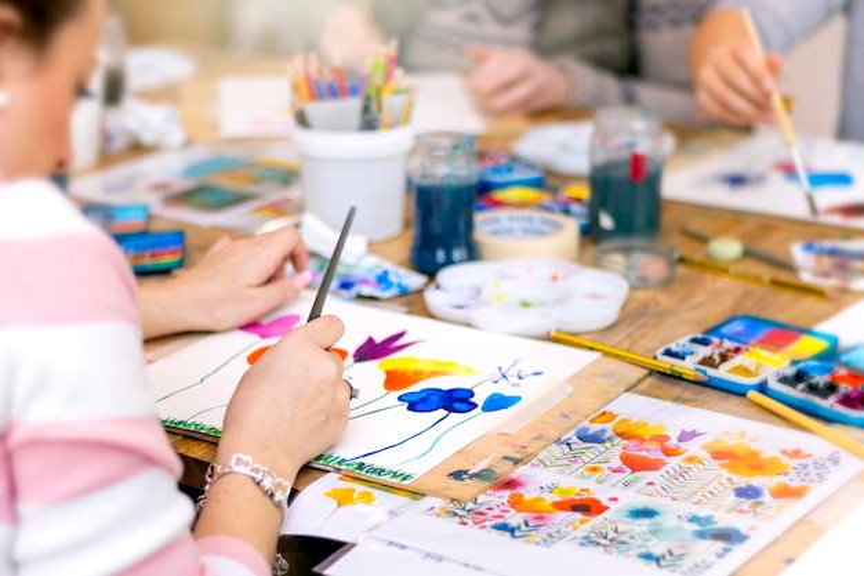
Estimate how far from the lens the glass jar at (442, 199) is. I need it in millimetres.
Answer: 1486mm.
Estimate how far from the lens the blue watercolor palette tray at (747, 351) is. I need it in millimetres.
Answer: 1324mm.
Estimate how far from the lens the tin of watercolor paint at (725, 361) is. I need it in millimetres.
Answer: 1310mm.
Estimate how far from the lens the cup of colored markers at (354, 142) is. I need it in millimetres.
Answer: 1535mm.
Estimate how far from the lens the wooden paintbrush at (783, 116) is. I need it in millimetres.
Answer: 1690mm.
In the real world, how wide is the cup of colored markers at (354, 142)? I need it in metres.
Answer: 0.104m.
